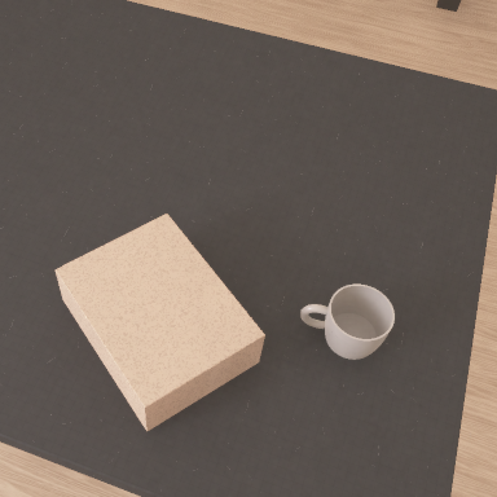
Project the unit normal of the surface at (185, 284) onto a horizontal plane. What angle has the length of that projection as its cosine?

90 degrees

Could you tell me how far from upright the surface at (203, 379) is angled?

1 degree

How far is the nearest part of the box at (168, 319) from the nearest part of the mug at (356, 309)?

6.8 centimetres

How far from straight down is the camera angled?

35 degrees

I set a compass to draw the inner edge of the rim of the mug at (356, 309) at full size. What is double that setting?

7.2 centimetres

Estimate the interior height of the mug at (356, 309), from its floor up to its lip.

5.7 centimetres

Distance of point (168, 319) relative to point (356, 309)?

24.9 centimetres

